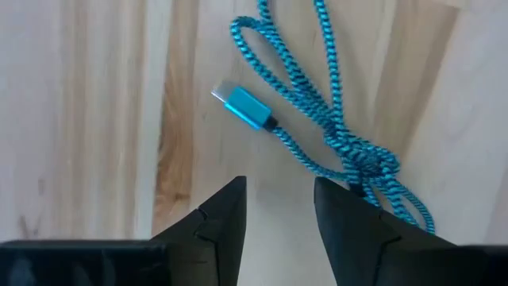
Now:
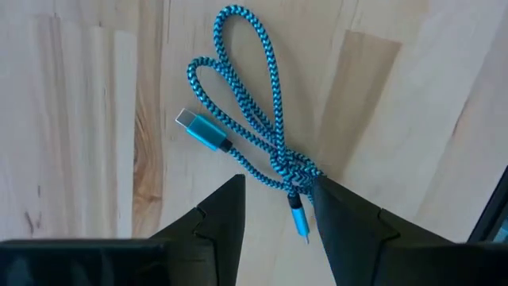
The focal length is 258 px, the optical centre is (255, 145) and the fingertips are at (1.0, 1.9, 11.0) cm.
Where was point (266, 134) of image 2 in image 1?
[318, 108]
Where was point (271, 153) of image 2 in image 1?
[327, 129]
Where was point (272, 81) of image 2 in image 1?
[327, 41]
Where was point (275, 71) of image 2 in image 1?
[330, 29]
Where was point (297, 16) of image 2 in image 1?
out of view
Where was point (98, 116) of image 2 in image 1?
[120, 90]
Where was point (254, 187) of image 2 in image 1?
[303, 177]
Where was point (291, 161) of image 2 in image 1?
[352, 138]
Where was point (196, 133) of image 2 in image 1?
[236, 108]
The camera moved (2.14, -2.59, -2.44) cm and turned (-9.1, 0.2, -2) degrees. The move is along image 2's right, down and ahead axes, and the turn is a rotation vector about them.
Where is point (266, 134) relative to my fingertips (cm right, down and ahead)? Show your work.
Match in image 1: (318, 108)
Lens distortion: small
With the camera's turn undone = (318, 108) rotated by (9.1, -0.2, 2) degrees = (321, 67)
Shift in y = 67 - 134 = -67 px
Pixels from centre = 67 - 145 = -78 px
Depth = (focal length * move down - pixels from centre * move ahead) / shift = (258 * (-2.59) - (-78) * (-2.44)) / (-67) = (-668.22 - 190.32) / (-67) = -858.54 / (-67) = 12.8 cm
Right of the camera = (x - centre x) * depth / focal length = (266 - 255) * 12.8 / 258 = 0.5 cm
Down from the camera = (y - centre y) * depth / focal length = (134 - 145) * 12.8 / 258 = -0.5 cm
From the fingertips = (right, down, depth) - fingertips = (0.5, -0.5, 12.8) - (1.0, 1.9, 11.0) = (-0.5, -2.4, 1.8) cm
If I closed now, would that point be between the fingertips? no
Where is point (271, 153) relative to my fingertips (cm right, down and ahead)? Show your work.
Match in image 1: (327, 129)
Lens distortion: small
With the camera's turn undone = (327, 129) rotated by (9.1, -0.2, 2) degrees = (329, 90)
Shift in y = 90 - 153 = -63 px
Pixels from centre = 90 - 145 = -55 px
Depth = (focal length * move down - pixels from centre * move ahead) / shift = (258 * (-2.59) - (-55) * (-2.44)) / (-63) = (-668.22 - 134.2) / (-63) = -802.42 / (-63) = 12.7 cm
Right of the camera = (x - centre x) * depth / focal length = (271 - 255) * 12.7 / 258 = 0.8 cm
Down from the camera = (y - centre y) * depth / focal length = (153 - 145) * 12.7 / 258 = 0.4 cm
From the fingertips = (right, down, depth) - fingertips = (0.8, 0.4, 12.7) - (1.0, 1.9, 11.0) = (-0.2, -1.5, 1.7) cm
If I closed now, would that point be between the fingertips? no
